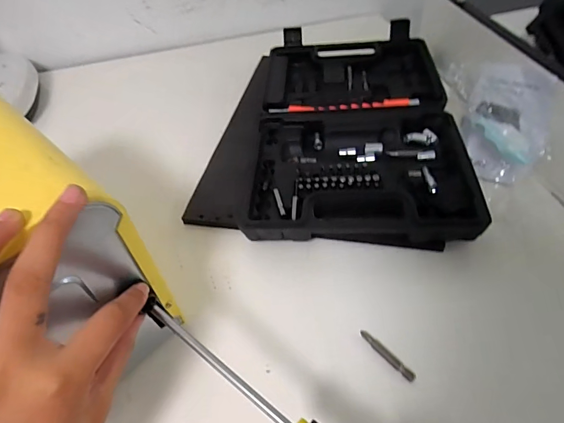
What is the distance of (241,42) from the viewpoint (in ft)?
2.187

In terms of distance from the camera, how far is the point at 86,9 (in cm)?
62.0

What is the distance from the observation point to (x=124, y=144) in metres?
0.461

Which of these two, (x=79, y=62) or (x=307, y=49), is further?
(x=79, y=62)

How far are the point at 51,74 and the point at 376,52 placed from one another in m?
0.527

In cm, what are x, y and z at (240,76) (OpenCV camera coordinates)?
(-6.2, -19.9, 57.4)

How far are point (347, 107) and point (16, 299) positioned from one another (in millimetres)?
377

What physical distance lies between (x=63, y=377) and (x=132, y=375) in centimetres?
12.7

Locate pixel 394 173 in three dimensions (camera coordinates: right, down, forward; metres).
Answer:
(0.112, -0.038, 0.388)

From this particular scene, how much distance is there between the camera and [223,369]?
0.748ft

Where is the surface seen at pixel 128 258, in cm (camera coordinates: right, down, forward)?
(-9.5, 2.9, 24.0)

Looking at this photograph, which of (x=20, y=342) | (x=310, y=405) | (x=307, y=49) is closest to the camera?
(x=20, y=342)

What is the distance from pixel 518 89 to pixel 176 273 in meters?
0.373

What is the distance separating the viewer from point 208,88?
555 millimetres

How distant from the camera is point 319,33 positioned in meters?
0.666

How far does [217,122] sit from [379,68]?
0.230 m

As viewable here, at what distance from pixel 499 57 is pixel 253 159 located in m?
0.276

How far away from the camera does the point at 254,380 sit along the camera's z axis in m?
0.285

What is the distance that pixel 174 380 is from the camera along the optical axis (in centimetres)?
29.1

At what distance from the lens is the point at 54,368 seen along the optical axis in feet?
0.566

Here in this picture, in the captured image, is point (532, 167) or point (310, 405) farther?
point (532, 167)

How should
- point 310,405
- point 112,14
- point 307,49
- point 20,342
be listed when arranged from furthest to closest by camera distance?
point 112,14 > point 307,49 > point 310,405 > point 20,342

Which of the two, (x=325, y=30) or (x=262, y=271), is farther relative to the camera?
(x=325, y=30)
